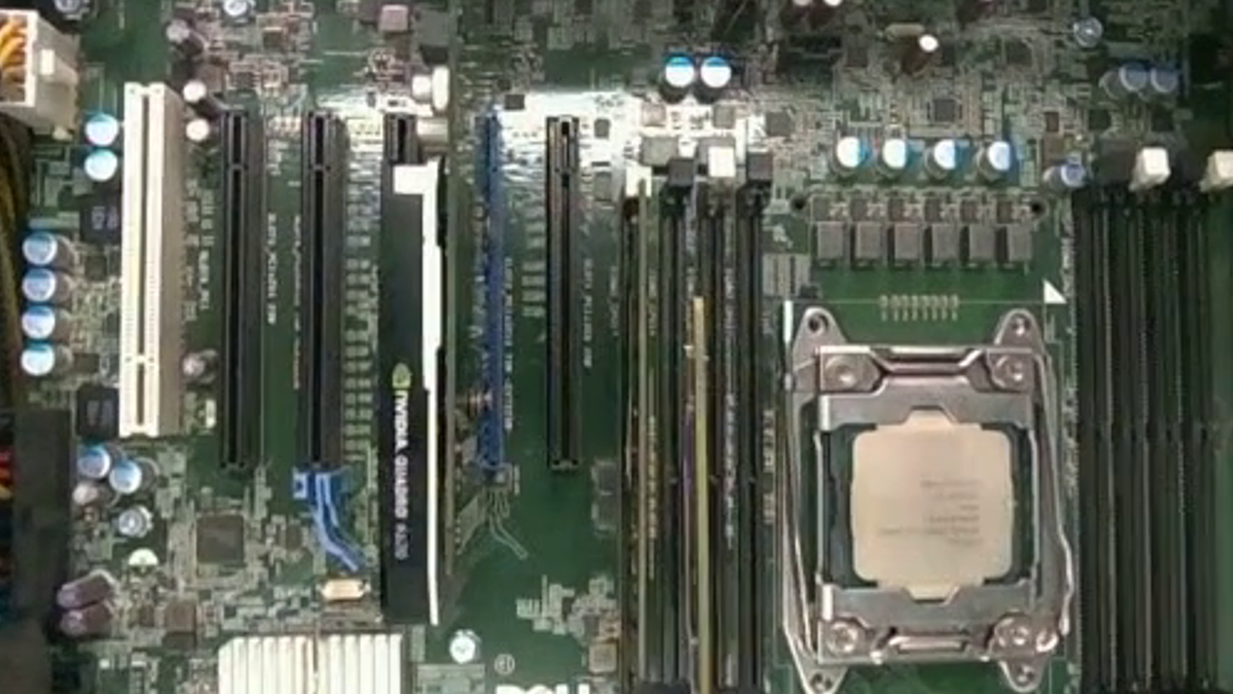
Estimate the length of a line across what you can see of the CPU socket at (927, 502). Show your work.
Actual size ≈ 8.3 cm
Edges: (927, 347), (927, 662)
Size in the image = 662 − 347 = 315 px
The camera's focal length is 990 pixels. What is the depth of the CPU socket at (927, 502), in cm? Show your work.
Distance = focal length × actual size / size in the image = 990 × 8.3 / 315 = 26.1 cm
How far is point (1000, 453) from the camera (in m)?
0.259
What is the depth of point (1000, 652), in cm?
25.9
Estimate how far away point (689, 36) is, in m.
0.263
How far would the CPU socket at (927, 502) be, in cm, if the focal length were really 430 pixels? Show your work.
Distance = focal length × actual size / size in the image = 430 × 8.3 / 315 = 11.3 cm
